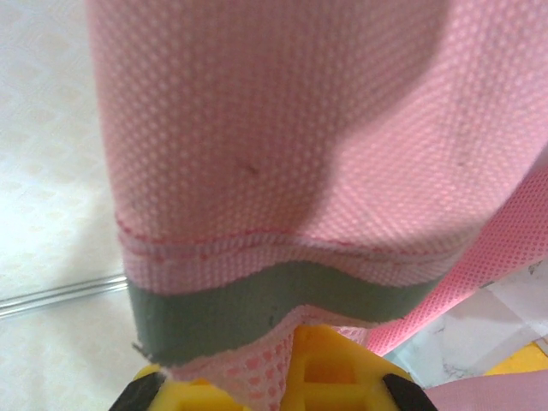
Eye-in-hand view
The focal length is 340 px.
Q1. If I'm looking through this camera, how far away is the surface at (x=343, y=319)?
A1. Approx. 71mm

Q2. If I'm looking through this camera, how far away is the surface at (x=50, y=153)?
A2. Approx. 467mm

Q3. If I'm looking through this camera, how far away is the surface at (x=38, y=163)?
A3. Approx. 472mm

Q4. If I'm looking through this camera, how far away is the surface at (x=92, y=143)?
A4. Approx. 481mm

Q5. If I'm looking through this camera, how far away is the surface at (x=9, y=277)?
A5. Approx. 671mm

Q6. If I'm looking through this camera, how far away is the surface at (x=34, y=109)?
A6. Approx. 405mm

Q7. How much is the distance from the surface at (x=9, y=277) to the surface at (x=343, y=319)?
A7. Approx. 820mm

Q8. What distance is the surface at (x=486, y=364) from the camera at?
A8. Approx. 286mm

